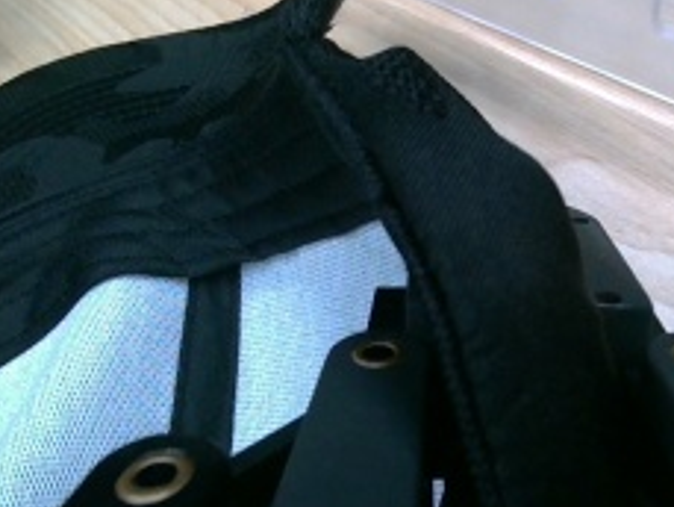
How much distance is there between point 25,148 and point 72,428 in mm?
102

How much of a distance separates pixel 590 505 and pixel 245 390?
0.341ft

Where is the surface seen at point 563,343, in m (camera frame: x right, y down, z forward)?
(0.027, 0.011, 0.074)

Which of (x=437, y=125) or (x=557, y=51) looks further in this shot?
(x=557, y=51)

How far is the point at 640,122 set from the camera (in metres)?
0.181

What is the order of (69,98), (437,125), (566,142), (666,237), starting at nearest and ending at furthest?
1. (437,125)
2. (666,237)
3. (566,142)
4. (69,98)

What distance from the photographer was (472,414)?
0.069m

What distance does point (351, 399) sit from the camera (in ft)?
0.228

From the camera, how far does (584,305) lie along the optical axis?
0.259 ft

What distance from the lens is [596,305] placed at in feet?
0.266

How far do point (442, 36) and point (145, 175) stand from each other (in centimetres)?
11.0

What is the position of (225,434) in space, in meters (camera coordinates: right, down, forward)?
(-0.023, 0.039, 0.145)

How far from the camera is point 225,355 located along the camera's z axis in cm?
16.7

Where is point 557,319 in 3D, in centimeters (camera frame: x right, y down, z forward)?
(2.7, 0.8, 7.6)

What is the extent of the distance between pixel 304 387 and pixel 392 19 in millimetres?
147

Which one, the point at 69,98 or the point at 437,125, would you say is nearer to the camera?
the point at 437,125

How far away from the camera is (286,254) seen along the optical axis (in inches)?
7.09

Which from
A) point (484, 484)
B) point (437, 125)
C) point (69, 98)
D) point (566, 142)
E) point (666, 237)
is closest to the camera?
point (484, 484)

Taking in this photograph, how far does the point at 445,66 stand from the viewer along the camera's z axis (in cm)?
21.5

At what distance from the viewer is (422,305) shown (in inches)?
3.18

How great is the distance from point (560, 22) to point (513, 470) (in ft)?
0.546

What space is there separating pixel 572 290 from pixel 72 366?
0.133 meters

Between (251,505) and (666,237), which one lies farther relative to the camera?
(666,237)
